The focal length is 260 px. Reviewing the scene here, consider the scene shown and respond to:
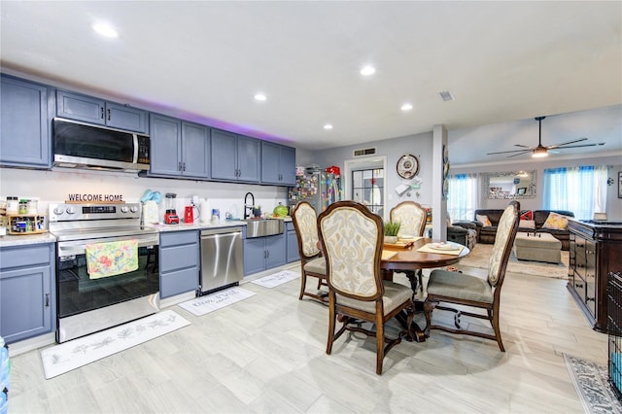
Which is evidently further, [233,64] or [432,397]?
[233,64]

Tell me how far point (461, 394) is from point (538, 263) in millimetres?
4580

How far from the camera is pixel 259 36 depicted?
1851mm

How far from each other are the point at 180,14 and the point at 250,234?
2.70 meters

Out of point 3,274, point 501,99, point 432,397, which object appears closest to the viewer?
point 432,397

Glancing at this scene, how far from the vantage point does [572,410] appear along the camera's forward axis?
1447 mm

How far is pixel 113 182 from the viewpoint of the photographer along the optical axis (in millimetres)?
2977

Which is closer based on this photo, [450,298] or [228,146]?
[450,298]

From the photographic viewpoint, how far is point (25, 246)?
2016 mm

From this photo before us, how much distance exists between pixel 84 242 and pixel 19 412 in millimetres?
1214

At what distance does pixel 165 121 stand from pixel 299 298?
8.91 feet

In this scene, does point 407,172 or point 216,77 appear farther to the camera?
point 407,172

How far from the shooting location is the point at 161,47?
1.96m

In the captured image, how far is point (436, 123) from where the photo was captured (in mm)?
3986

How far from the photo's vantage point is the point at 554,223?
6.43m

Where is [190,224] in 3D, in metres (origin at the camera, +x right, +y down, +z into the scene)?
(-1.59, 0.22, 3.38)

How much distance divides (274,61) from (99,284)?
8.30 feet

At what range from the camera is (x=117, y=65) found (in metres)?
2.21

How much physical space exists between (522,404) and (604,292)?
1.67 metres

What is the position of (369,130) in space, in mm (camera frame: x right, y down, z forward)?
(1002, -1301, 4391)

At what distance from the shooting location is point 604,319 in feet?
7.54

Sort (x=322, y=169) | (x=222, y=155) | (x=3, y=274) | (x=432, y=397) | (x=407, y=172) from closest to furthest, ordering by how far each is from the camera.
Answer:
(x=432, y=397), (x=3, y=274), (x=222, y=155), (x=407, y=172), (x=322, y=169)

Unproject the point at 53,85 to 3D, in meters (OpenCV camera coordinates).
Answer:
(-2.55, -1.21, 2.56)
